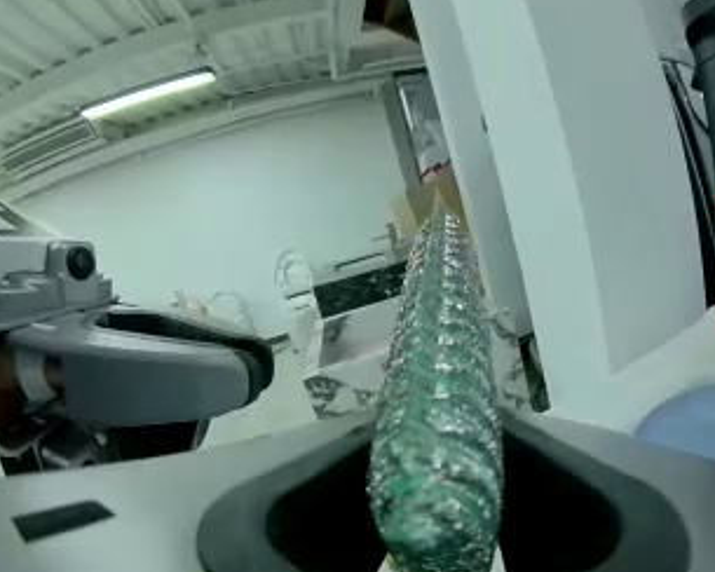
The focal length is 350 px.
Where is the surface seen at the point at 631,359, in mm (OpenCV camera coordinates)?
(394, 124, 422)

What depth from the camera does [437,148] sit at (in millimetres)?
2197

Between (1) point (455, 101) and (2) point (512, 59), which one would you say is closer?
(2) point (512, 59)

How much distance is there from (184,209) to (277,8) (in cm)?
232.9

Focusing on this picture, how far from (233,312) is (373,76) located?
2.990m

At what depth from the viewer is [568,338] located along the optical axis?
20.37 inches

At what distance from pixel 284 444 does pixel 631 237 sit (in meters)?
0.509

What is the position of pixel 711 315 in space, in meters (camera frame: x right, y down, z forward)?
(0.514, 0.065, 0.364)

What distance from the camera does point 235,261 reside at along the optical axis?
389.2 cm

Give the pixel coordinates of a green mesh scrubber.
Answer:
[437,420]

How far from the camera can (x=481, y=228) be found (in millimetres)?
1373

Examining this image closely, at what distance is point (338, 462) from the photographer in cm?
8.1

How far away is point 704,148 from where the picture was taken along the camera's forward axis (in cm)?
64.9

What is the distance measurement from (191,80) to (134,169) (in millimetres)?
1613

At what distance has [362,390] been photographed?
2.366 ft

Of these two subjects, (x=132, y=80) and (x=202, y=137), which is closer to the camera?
(x=132, y=80)

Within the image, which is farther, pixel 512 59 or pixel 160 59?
pixel 160 59

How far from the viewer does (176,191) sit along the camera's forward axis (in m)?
3.753
